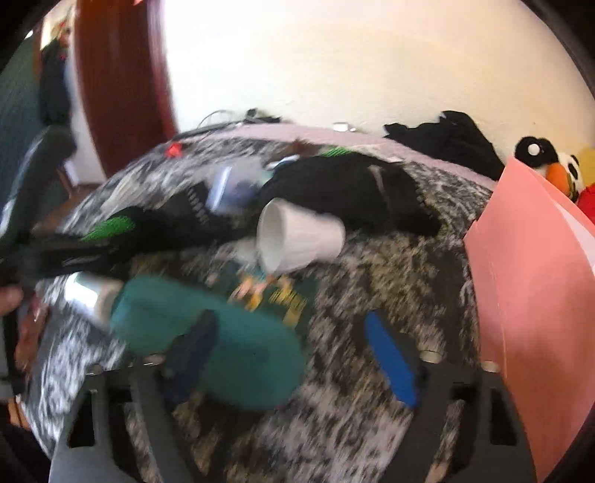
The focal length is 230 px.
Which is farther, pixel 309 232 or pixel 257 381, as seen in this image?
pixel 309 232

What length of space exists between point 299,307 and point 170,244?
154 mm

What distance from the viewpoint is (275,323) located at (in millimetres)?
143

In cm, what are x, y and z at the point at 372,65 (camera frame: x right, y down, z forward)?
(21.1, -49.8, 42.7)

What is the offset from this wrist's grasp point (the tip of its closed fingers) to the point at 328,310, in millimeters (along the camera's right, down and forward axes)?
(28, 11, 54)

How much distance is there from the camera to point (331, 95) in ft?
1.744

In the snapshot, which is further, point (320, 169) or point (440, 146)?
point (440, 146)

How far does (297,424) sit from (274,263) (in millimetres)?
130

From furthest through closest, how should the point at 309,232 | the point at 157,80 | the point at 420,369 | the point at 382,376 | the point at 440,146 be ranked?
the point at 157,80, the point at 440,146, the point at 309,232, the point at 382,376, the point at 420,369

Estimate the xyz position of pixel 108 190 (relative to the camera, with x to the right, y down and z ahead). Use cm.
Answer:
(-39.5, -13.5, 36.0)

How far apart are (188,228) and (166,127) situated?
2.808 feet

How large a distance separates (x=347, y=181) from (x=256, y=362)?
0.188 m

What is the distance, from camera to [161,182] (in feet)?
1.129

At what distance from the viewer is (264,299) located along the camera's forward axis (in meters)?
0.189

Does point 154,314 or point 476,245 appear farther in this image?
point 476,245

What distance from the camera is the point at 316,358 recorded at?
0.509 ft

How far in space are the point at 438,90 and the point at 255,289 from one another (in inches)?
25.98

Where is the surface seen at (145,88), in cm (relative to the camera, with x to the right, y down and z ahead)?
(-67.0, -75.5, 67.6)

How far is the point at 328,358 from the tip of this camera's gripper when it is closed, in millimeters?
54

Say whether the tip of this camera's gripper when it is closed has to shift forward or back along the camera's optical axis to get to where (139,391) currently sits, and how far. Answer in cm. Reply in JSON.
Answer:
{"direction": "back", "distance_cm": 7.9}

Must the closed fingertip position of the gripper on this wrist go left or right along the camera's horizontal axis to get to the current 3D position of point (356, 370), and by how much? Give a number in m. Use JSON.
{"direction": "right", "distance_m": 0.045}

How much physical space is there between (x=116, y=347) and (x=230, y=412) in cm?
12.2

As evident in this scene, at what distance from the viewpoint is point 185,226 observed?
22.0cm

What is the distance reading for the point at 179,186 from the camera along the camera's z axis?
1.077 feet

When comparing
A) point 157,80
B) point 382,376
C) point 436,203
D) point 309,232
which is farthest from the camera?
point 157,80

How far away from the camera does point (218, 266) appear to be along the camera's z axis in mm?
216

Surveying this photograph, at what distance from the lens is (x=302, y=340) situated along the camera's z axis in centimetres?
16.5
